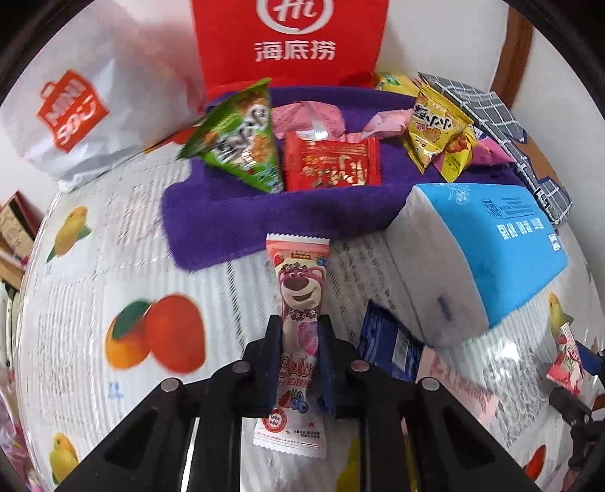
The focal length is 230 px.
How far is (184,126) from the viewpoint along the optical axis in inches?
9.48

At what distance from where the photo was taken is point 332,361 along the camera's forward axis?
8.3 centimetres

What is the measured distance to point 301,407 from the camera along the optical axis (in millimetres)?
96

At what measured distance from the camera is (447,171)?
0.192 m

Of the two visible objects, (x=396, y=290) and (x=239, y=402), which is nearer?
(x=239, y=402)

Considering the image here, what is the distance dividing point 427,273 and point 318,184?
87 mm

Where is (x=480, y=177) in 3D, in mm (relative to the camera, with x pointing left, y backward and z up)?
(-209, -192, 98)

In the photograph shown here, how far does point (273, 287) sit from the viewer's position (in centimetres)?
14.0

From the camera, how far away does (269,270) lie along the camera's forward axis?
0.145 m

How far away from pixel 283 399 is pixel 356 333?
56mm

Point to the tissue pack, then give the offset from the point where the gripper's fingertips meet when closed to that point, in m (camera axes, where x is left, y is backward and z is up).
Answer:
(488, 257), offset (-0.093, 0.045, 0.037)

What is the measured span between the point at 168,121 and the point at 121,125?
0.211 ft

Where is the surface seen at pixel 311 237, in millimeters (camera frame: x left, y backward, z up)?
(-7, -139, 16)

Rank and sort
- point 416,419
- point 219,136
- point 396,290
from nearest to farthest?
point 416,419
point 219,136
point 396,290

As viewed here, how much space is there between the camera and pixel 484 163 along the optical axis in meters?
0.175

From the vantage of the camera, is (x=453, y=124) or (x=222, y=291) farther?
(x=453, y=124)

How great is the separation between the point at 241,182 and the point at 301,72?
7.98 inches

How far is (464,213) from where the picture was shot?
97mm
